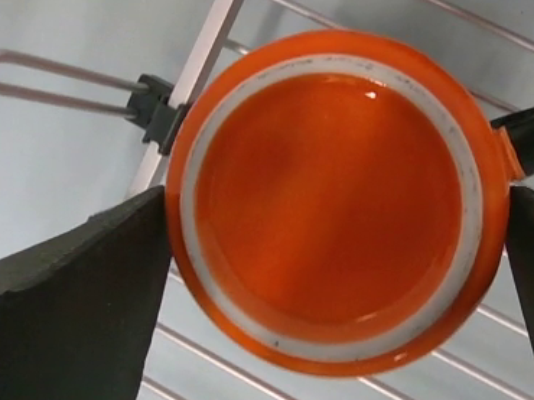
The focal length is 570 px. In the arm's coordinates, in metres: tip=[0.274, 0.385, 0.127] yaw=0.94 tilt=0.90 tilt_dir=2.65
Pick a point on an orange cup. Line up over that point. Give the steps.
Orange cup: pixel (336, 202)
Where the gripper would land: (338, 197)
Error right in the image: about 0.002 m
Error up in the image: about 0.000 m
Image right, in the arm's axes = (cos(yaw), sin(yaw)) = (cos(0.94), sin(0.94)) = (0.590, 0.808)
Image up, in the arm's axes = (-sin(yaw), cos(yaw)) = (-0.808, 0.590)
Move = error right * image right + error up * image up = 0.002 * (0.590, 0.808) + 0.000 * (-0.808, 0.590) = (0.001, 0.002) m
New position = tip + move = (0.274, 0.385) + (0.001, 0.002) = (0.275, 0.387) m
Distance to move = sqrt(0.001^2 + 0.002^2) = 0.002 m
Already lined up (within 0.02 m)? 0.002 < 0.02, so yes
